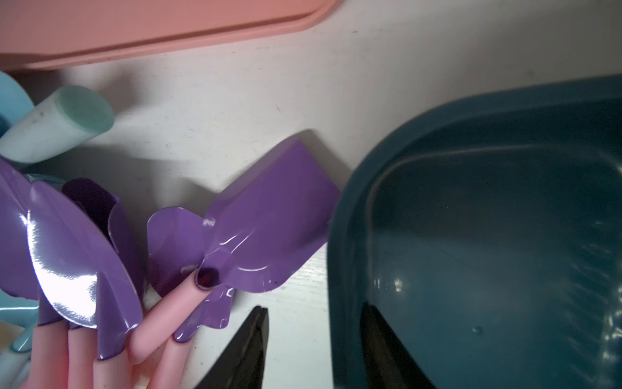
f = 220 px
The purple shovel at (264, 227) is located 2 inches from the end effector's fingertips.
